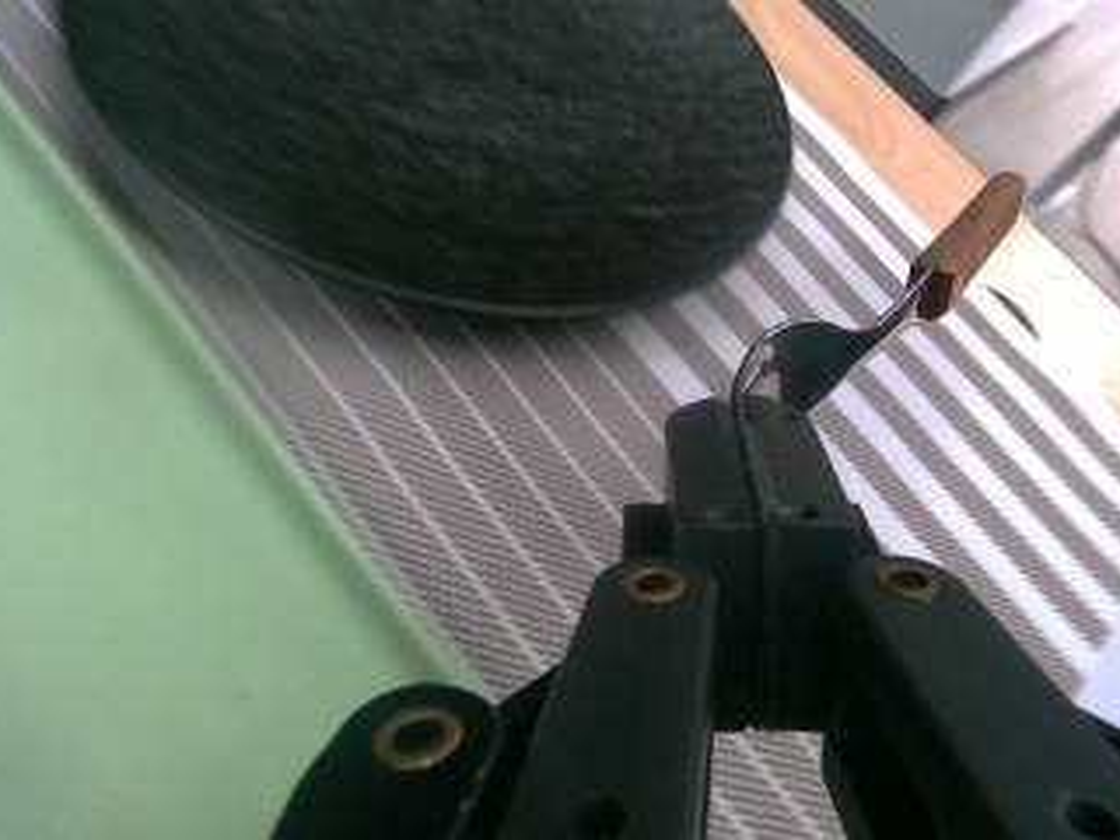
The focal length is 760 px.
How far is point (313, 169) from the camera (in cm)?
19.7
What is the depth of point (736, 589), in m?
0.08
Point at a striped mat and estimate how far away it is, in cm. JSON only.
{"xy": [624, 435], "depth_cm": 20.2}
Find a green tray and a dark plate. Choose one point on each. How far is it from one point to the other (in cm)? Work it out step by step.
Green tray: at (103, 579), depth: about 14.5 cm
Dark plate: at (432, 145), depth: about 21.9 cm
Difference in the image plane: about 11.7 cm
Depth difference = 21.9 - 14.5 = 7.4 cm
Straight-line distance = sqrt(difference in the image plane^2 + depth difference^2) = sqrt(11.7^2 + 7.4^2) = 13.8 cm
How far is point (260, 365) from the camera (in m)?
0.18
